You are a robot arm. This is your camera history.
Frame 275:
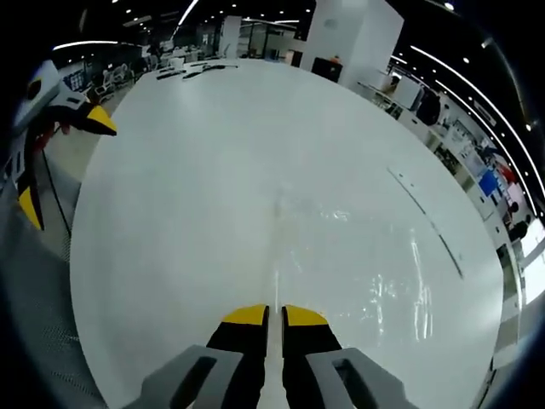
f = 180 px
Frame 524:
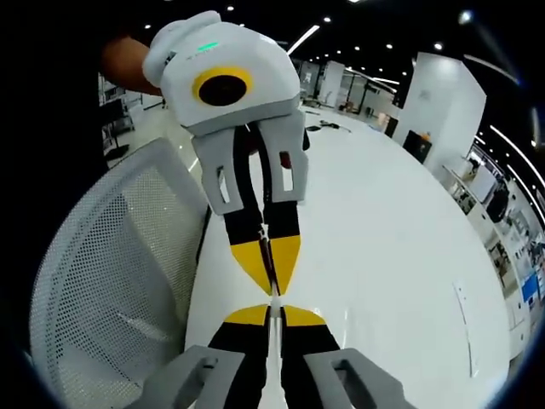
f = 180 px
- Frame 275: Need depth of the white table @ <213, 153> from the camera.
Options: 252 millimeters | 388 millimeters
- 252 millimeters
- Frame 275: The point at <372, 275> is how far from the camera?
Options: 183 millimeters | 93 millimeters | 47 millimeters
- 183 millimeters
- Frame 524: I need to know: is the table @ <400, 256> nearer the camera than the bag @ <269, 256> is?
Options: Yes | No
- No
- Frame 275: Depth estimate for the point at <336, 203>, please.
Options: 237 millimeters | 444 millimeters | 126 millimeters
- 237 millimeters
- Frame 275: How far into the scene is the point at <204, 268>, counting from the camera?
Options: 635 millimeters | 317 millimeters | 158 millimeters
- 158 millimeters
